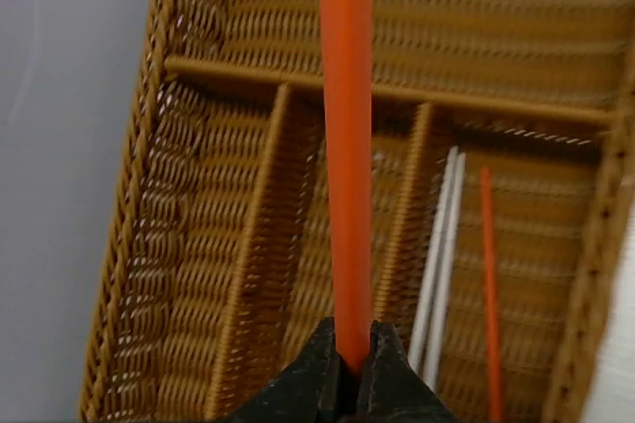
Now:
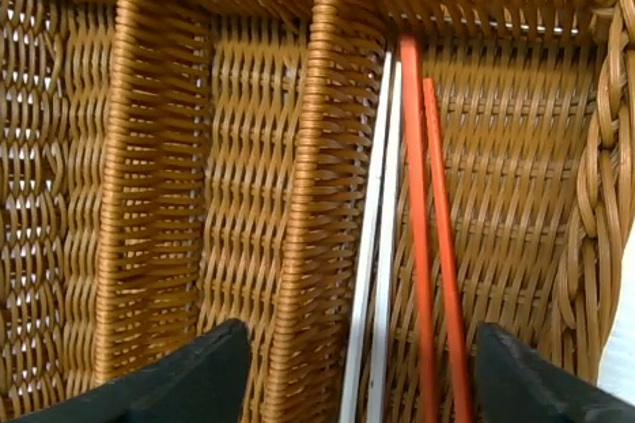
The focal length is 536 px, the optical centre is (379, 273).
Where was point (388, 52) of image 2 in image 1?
[453, 146]
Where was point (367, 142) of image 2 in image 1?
[434, 206]
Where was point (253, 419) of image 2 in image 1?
hidden
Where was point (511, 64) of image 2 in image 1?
[539, 160]
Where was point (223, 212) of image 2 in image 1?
[315, 254]
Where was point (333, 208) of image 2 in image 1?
[411, 250]
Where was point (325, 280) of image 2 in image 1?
[400, 302]
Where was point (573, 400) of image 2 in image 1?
on the gripper
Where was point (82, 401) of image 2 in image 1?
on the gripper
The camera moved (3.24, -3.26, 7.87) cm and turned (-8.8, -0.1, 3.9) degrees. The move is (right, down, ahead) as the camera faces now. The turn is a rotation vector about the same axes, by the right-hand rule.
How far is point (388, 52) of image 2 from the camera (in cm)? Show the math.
In image 1: (453, 146)
Lens distortion: small
Without the rotation = (453, 146) rotated by (8.8, 0.1, -3.9) degrees = (446, 50)
Parallax in x = 446 - 388 = 58 px
Pixels from centre = 446 - 379 = 67 px
Depth = (focal length × move right - pixels from centre × move ahead) / parallax = (536 × 3.24 - 67 × 7.87) / 58 = (1736.64 - 527.29) / 58 = 1209.35 / 58 = 20.9 cm
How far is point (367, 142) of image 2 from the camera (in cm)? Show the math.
In image 1: (434, 206)
Lens distortion: small
Without the rotation = (434, 206) rotated by (8.8, 0.1, -3.9) degrees = (429, 116)
Parallax in x = 429 - 367 = 62 px
Pixels from centre = 429 - 379 = 50 px
Depth = (focal length × move right - pixels from centre × move ahead) / parallax = (536 × 3.24 - 50 × 7.87) / 62 = (1736.64 - 393.5) / 62 = 1343.14 / 62 = 21.7 cm
